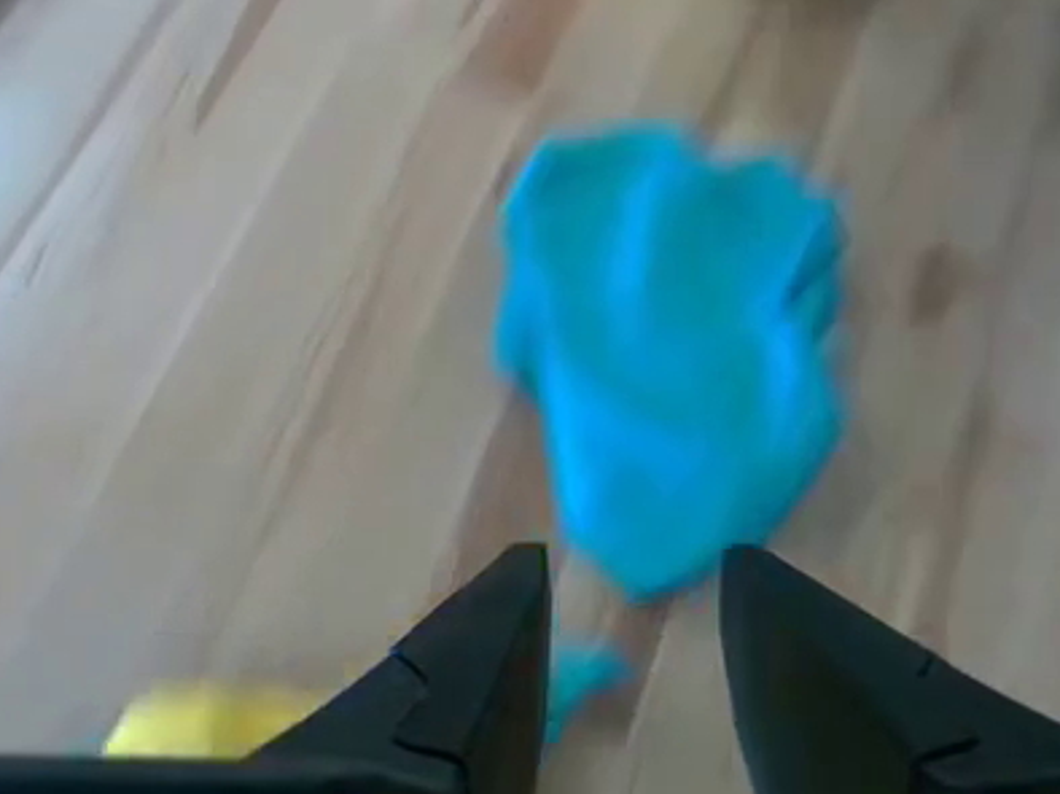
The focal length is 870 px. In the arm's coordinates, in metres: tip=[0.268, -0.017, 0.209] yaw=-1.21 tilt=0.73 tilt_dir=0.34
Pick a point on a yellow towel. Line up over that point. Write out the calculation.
Yellow towel: pixel (186, 722)
Where the gripper would land: (585, 722)
Error right in the image: about -0.122 m
Error up in the image: about -0.004 m
Image right, in the arm's axes = (cos(yaw), sin(yaw)) = (cos(-1.21), sin(-1.21)) = (0.353, -0.936)
Image up, in the arm's axes = (-sin(yaw), cos(yaw)) = (0.936, 0.353)
Move = error right * image right + error up * image up = -0.122 * (0.353, -0.936) + (-0.004) * (0.936, 0.353) = (-0.047, 0.113) m
Target = tip + move = (0.268, -0.017) + (-0.047, 0.113) = (0.221, 0.096) m
Length of the move = sqrt((-0.047)^2 + 0.113^2) = 0.122 m
Lined up before moving (within 0.02 m)? 0.122 >= 0.02, so no
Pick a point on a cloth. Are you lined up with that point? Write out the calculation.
Cloth: pixel (671, 305)
Where the gripper would land: (585, 722)
Error right in the image: about 0.034 m
Error up in the image: about 0.153 m
Image right, in the arm's axes = (cos(yaw), sin(yaw)) = (cos(-1.21), sin(-1.21)) = (0.353, -0.936)
Image up, in the arm's axes = (-sin(yaw), cos(yaw)) = (0.936, 0.353)
Move = error right * image right + error up * image up = 0.034 * (0.353, -0.936) + 0.153 * (0.936, 0.353) = (0.155, 0.022) m
Target = tip + move = (0.268, -0.017) + (0.155, 0.022) = (0.423, 0.005) m
Length of the move = sqrt(0.155^2 + 0.022^2) = 0.157 m
Lined up (within 0.02 m)? 0.157 >= 0.02, so no
